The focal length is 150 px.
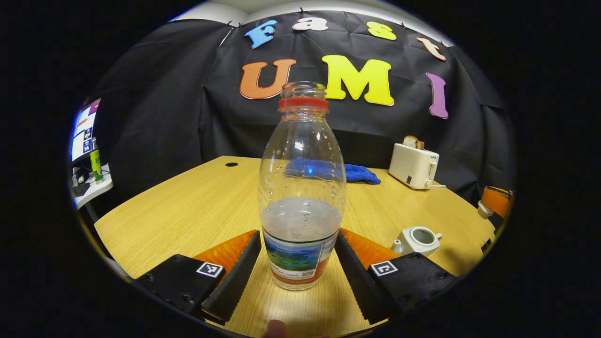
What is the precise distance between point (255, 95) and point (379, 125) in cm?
62.9

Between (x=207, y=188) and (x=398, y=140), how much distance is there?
814mm

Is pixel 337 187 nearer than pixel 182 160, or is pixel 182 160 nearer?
pixel 337 187

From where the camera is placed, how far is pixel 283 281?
120 mm

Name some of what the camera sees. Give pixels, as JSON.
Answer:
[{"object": "teapot", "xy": [418, 239]}, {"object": "lid", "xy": [483, 210]}]

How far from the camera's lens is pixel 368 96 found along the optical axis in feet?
1.787

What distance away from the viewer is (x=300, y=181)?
0.088 m

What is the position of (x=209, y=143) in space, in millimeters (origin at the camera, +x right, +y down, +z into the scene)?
(-539, -197, 767)

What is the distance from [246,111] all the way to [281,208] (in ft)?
2.453

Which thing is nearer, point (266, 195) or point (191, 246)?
point (266, 195)

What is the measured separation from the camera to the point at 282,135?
3.58 inches

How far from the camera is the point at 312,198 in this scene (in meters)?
0.091

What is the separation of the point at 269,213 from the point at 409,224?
334 mm

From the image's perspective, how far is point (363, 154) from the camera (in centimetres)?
64.6

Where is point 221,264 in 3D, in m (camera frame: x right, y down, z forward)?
(-0.054, 0.073, 0.076)

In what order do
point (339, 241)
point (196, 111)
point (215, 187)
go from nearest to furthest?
1. point (339, 241)
2. point (215, 187)
3. point (196, 111)

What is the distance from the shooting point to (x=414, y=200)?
1.195ft

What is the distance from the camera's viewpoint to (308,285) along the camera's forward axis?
12.2 centimetres
